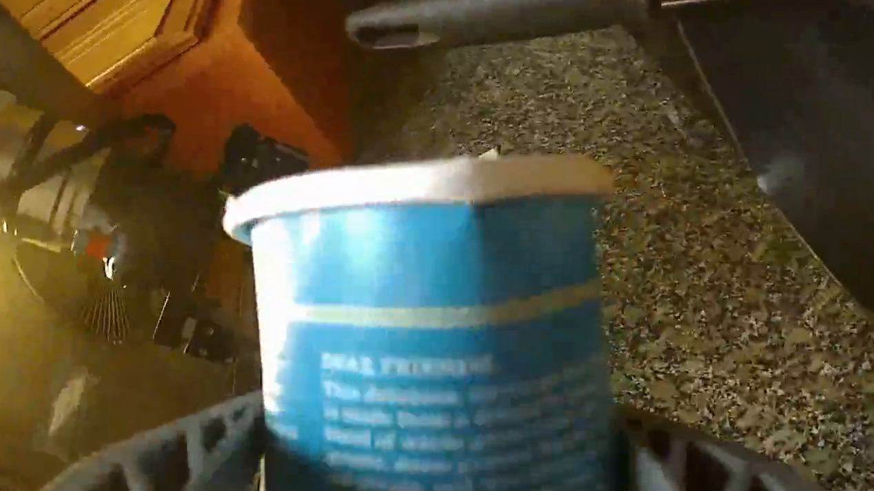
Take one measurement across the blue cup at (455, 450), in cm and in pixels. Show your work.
Physical size ≈ 5.2 cm
Edges: (264, 464), (615, 440)
Size in pixels = √((615 − 264)² + (464 − 440)²) = 352 px
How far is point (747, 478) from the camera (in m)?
0.085
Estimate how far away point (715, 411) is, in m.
0.520
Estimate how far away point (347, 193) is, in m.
0.089
